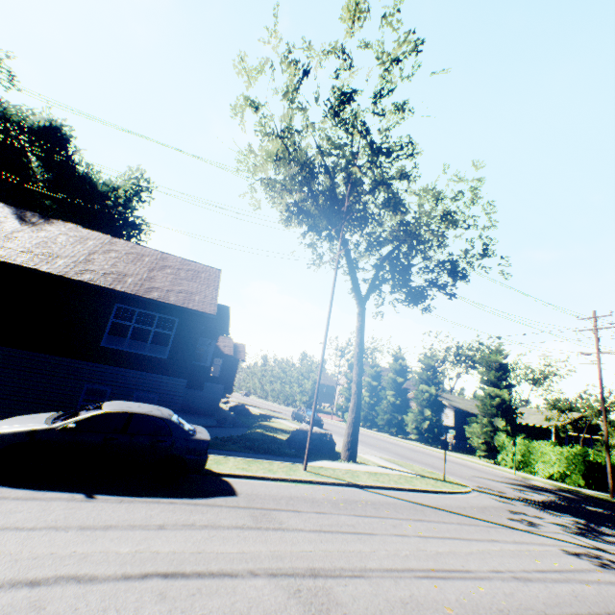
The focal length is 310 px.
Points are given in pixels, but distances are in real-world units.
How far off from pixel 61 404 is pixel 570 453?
101ft

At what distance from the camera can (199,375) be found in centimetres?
1834

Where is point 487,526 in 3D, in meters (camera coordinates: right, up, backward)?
(5.27, -6.40, -9.00)

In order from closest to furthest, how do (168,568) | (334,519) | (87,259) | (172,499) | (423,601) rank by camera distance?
1. (168,568)
2. (423,601)
3. (172,499)
4. (334,519)
5. (87,259)

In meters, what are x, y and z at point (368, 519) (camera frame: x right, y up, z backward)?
(1.54, -5.36, -7.77)

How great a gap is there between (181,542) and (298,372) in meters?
69.2

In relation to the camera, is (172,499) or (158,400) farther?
(158,400)

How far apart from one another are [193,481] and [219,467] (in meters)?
1.50

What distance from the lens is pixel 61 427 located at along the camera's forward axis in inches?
272

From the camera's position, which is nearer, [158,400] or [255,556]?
[255,556]

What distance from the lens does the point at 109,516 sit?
5.53 m

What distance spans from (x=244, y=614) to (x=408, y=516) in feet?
20.9

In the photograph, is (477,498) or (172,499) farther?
(477,498)

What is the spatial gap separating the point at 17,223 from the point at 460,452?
42152 mm

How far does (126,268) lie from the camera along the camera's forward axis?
660 inches

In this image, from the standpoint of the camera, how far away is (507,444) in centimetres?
2550

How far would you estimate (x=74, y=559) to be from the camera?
4.18m

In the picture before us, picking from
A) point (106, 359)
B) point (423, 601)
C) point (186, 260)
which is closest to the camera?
point (423, 601)

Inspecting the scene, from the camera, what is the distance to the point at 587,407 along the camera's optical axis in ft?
96.5

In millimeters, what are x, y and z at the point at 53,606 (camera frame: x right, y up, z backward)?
(-2761, -3251, -3340)

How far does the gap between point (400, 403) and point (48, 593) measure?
131 feet

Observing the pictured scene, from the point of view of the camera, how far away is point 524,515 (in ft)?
35.9

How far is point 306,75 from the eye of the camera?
52.3ft
